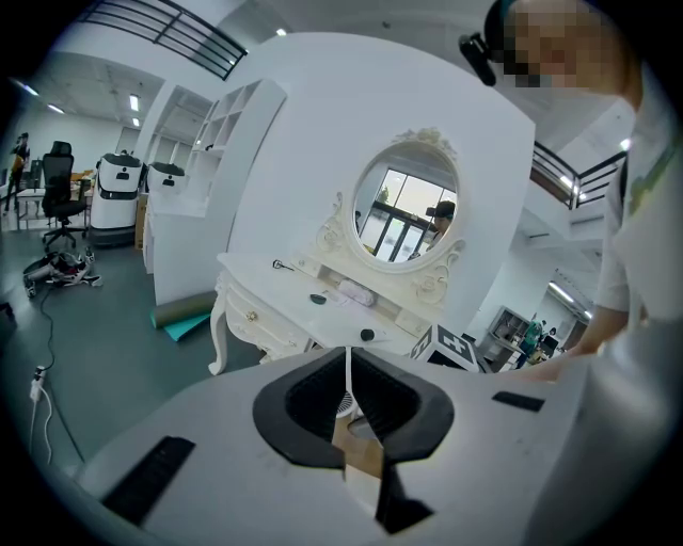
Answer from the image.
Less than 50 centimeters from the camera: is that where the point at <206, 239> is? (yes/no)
No.

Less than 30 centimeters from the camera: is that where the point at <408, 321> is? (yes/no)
No.

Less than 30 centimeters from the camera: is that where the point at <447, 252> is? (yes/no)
No.

